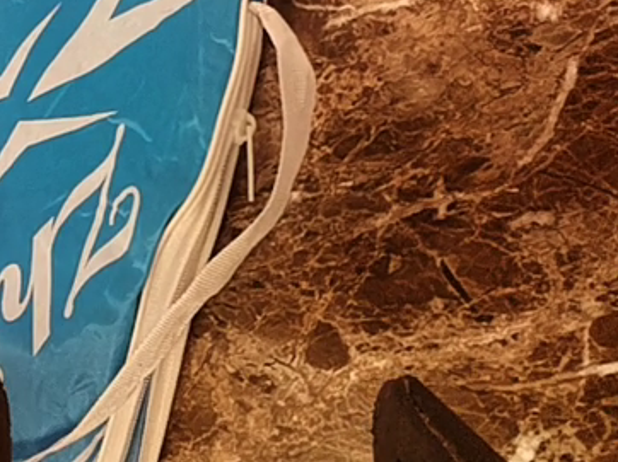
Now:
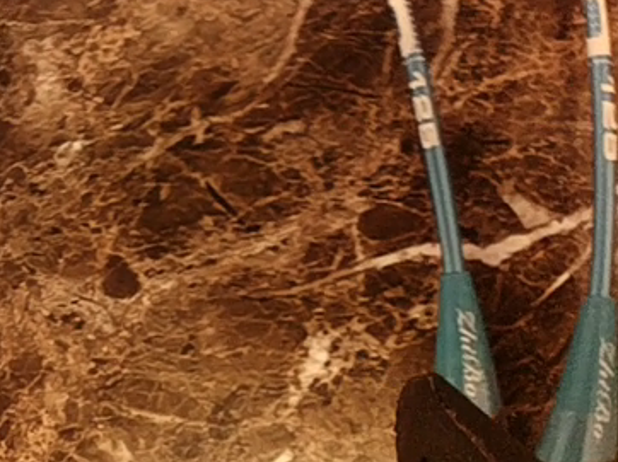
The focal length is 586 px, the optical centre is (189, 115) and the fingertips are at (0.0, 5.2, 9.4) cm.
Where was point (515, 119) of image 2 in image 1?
out of view
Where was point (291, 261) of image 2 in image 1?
[517, 357]
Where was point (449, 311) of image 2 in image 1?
out of view
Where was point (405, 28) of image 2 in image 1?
out of view
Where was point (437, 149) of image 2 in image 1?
out of view
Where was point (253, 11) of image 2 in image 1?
[512, 84]
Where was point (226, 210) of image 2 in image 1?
[459, 295]
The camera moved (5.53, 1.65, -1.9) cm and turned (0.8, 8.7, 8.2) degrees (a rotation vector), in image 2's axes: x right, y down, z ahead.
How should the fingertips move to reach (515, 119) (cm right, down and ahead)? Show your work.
Same point in image 1: out of view, so can't triangulate
Depth: about 16.4 cm
Right of the camera: about 10.2 cm
Down from the camera: about 0.1 cm
From the fingertips = (right, down, depth) - fingertips = (10.2, 0.1, 16.4) - (0.0, 5.2, 9.4) = (10.2, -5.1, 7.0) cm
If I closed now, would that point be between the fingertips? no
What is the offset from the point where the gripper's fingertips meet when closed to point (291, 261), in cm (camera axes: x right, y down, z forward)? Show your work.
Same point in image 1: (517, 357)
Lens distortion: too large to triangulate
Depth: about 18.5 cm
Right of the camera: about 3.3 cm
Down from the camera: about 4.8 cm
From the fingertips = (right, down, depth) - fingertips = (3.3, 4.8, 18.5) - (0.0, 5.2, 9.4) = (3.3, -0.4, 9.1) cm
If I closed now, would that point be between the fingertips? no
